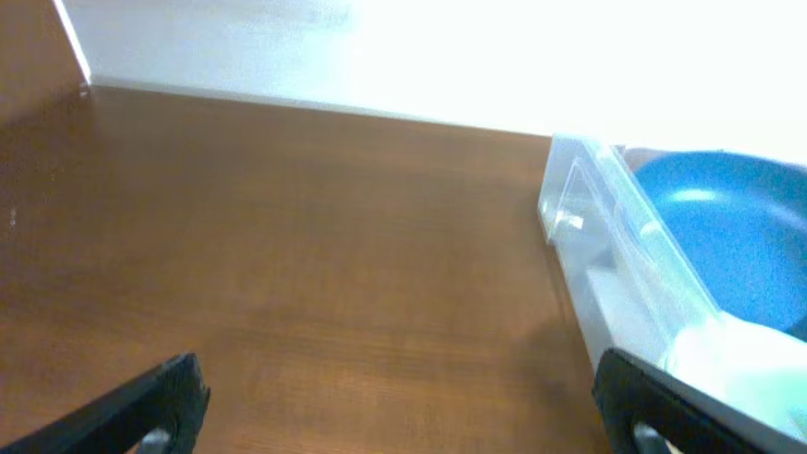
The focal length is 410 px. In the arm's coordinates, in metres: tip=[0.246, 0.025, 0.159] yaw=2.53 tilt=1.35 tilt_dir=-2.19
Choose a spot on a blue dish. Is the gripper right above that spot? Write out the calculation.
Blue dish: pixel (726, 197)
Spot straight below the gripper: below the image
Gap right in the image ≈ 0.314 m
Gap up in the image ≈ 0.269 m
Image right, in the arm's axes = (cos(yaw), sin(yaw)) = (cos(2.53), sin(2.53)) = (-0.819, 0.574)
Image up, in the arm's axes = (-sin(yaw), cos(yaw)) = (-0.574, -0.819)
Move = gap right × image right + gap up × image up = 0.314 × (-0.819, 0.574) + 0.269 × (-0.574, -0.819) = (-0.412, -0.040) m
Goal = tip + move = (0.246, 0.025) + (-0.412, -0.040) = (-0.166, -0.015) m
Distance to move = √((-0.412)² + (-0.040)²) = 0.414 m
Lined up (within 0.02 m)? 0.414 ≥ 0.02, so no
